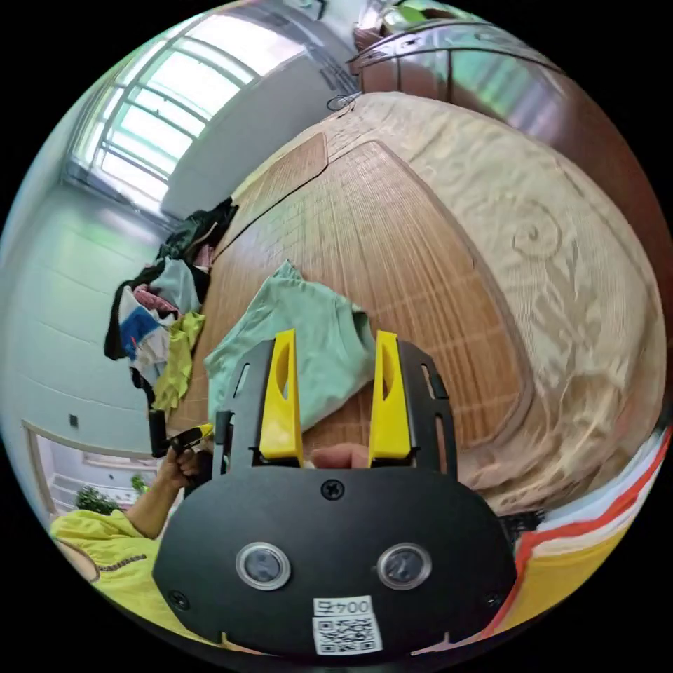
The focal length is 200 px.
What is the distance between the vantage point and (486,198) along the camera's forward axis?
0.193 metres

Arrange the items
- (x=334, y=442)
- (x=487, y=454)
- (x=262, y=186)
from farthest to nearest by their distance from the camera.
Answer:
(x=262, y=186) → (x=334, y=442) → (x=487, y=454)

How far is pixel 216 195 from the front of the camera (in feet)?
5.492

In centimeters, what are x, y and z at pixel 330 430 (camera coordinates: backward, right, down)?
(-26.7, -0.5, 12.6)

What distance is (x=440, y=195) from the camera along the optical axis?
255mm

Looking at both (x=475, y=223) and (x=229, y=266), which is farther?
(x=229, y=266)

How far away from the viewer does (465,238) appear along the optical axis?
0.718 feet

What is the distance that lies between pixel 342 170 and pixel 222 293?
579 millimetres

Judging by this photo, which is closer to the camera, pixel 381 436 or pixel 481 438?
pixel 381 436

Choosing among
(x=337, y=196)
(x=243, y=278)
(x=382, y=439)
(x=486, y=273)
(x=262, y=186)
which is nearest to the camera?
(x=382, y=439)

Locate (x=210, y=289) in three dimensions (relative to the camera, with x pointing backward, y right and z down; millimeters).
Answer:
(-743, -539, -228)

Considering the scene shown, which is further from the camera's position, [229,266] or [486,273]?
[229,266]

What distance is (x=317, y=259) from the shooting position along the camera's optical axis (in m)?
0.392

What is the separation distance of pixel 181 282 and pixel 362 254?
2.836 feet

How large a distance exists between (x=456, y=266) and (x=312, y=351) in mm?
244

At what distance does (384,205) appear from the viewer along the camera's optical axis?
12.84 inches

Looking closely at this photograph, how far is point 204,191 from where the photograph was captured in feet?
5.160

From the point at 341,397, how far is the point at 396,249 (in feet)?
0.790

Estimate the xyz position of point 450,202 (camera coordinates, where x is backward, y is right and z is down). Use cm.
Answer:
(-24.1, 19.1, -22.9)

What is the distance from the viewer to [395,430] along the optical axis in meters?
0.066

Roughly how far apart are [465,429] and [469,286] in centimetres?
16.8

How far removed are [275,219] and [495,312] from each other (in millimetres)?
672

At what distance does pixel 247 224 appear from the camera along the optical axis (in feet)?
2.322
